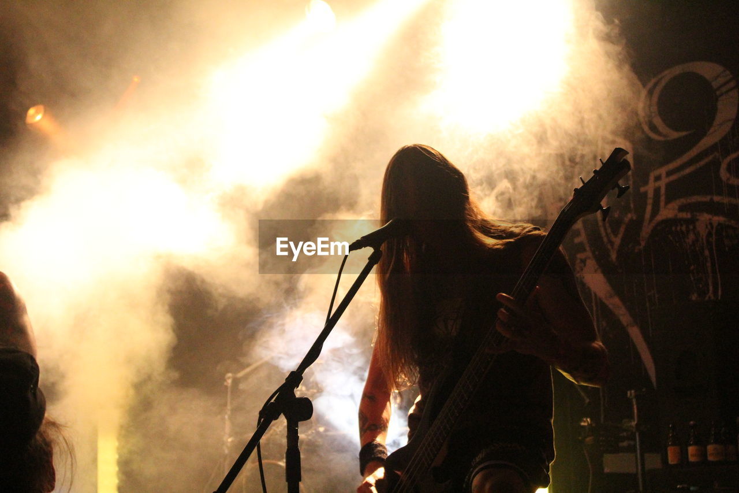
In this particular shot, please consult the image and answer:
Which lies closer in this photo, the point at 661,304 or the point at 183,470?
the point at 661,304

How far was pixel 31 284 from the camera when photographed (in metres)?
4.06

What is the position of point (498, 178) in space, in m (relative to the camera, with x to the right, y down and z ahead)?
(0.97, -0.51, 4.32)

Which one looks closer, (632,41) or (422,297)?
(422,297)

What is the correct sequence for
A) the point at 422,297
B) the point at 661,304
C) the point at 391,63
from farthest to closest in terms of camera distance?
the point at 391,63 → the point at 661,304 → the point at 422,297

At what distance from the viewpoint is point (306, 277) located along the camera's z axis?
5.03 meters

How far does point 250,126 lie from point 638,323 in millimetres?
3147

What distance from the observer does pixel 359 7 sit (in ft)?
14.1

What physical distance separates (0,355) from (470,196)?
161cm

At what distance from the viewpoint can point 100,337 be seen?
4434mm

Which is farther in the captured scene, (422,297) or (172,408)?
(172,408)

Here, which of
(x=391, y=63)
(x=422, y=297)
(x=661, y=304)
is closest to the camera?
(x=422, y=297)

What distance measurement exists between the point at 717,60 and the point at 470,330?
10.0ft

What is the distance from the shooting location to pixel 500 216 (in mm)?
4277

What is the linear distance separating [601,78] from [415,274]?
2.75 meters

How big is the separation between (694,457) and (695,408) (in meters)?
0.36

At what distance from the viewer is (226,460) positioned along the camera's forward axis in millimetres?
4773

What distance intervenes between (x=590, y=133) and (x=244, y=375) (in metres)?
3.41

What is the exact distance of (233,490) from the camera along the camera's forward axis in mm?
4848

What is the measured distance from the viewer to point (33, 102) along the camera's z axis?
4004 millimetres

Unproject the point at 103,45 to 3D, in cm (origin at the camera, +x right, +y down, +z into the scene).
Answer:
(-190, -143, 410)

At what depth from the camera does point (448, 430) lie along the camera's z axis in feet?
4.62

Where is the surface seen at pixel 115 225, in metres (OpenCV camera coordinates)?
(-1.92, -0.16, 4.34)
